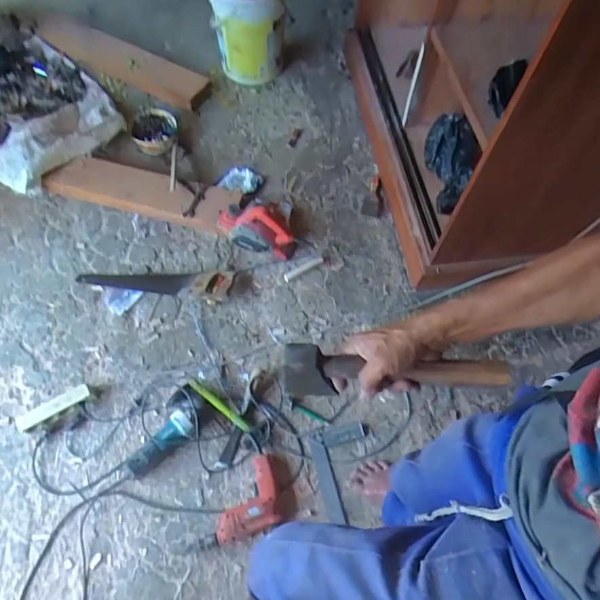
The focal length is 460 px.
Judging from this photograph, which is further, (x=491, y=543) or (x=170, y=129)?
(x=170, y=129)

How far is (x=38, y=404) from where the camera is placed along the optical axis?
1.29 meters

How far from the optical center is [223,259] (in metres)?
1.53

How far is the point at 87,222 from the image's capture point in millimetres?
1547

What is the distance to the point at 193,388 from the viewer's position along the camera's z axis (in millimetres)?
1286

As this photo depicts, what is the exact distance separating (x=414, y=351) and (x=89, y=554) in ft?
3.45

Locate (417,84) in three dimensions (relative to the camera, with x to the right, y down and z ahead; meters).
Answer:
(0.397, -0.727, 1.546)

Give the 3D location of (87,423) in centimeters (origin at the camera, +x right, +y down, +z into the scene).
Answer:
(-58.5, 34.1, 126.3)

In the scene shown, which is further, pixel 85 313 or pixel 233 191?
pixel 233 191

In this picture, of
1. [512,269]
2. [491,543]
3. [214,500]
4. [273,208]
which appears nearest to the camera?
[491,543]

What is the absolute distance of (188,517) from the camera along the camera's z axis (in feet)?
3.84

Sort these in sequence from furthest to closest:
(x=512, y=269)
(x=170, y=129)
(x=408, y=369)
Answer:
(x=170, y=129)
(x=512, y=269)
(x=408, y=369)

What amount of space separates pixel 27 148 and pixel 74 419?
2.989 feet

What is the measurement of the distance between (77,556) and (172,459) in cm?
30.4

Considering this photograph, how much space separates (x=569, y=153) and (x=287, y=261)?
84.2 centimetres

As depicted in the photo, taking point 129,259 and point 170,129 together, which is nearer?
point 129,259

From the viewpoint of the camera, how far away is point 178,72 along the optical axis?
181.6 cm

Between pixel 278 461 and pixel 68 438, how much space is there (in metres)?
0.57

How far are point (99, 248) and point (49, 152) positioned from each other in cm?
35.8

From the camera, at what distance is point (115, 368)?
1.34 m

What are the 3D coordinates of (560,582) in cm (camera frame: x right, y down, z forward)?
(19.8, 21.5, 34.8)

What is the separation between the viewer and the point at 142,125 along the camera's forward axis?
5.773 feet

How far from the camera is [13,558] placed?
1.11 m
